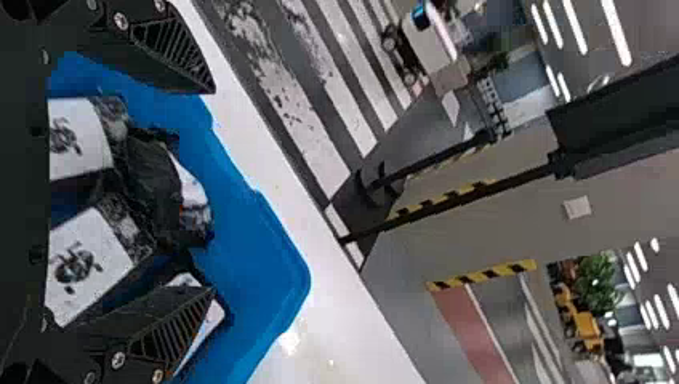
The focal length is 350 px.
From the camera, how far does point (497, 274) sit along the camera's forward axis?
2.494 m

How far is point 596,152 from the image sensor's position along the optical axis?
1.307 metres

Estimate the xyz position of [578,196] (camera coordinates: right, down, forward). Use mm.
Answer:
(1445, 32, 2078)

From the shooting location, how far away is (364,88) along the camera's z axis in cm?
318.6

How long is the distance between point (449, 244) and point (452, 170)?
62.6cm

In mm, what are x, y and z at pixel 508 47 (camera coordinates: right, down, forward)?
(4572, -3906, 9334)

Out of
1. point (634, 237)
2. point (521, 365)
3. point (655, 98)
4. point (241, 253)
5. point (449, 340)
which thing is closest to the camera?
point (241, 253)

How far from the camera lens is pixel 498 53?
9482mm

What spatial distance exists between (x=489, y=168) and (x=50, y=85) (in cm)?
252.6

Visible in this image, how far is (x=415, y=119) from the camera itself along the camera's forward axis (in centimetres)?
430.5

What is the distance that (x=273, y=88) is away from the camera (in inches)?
78.22

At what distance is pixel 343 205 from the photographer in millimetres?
2172

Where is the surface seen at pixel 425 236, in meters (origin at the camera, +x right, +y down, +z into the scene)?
(0.629, 0.335, 2.557)

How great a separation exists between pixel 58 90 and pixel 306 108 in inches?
77.11

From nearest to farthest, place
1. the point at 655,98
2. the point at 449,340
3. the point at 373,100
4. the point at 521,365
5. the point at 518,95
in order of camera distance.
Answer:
the point at 655,98
the point at 449,340
the point at 373,100
the point at 521,365
the point at 518,95

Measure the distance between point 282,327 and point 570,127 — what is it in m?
1.478

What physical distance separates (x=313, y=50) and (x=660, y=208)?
241.6cm

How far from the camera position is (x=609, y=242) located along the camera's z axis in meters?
2.135

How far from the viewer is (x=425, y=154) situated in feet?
13.490

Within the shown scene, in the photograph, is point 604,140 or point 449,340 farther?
point 449,340

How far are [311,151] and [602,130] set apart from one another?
1.408 meters

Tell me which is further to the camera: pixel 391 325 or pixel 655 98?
pixel 391 325

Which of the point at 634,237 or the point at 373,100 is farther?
the point at 373,100
